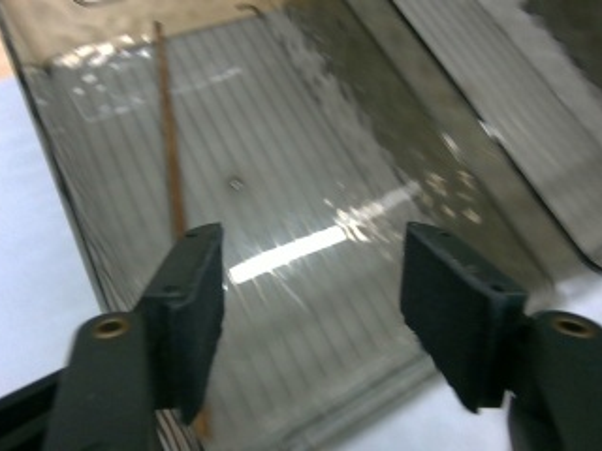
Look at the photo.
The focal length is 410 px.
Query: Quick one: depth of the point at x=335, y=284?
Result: The camera is 22.5 centimetres from the point at x=335, y=284.
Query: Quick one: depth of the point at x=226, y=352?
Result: The camera is 20.0 centimetres from the point at x=226, y=352.
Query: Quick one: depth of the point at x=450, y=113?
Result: The camera is 18.7 centimetres from the point at x=450, y=113.
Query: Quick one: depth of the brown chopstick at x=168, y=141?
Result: The camera is 23.8 centimetres from the brown chopstick at x=168, y=141.
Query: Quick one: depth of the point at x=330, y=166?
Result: The camera is 25.2 centimetres from the point at x=330, y=166.
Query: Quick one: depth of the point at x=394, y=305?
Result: The camera is 22.7 centimetres from the point at x=394, y=305.
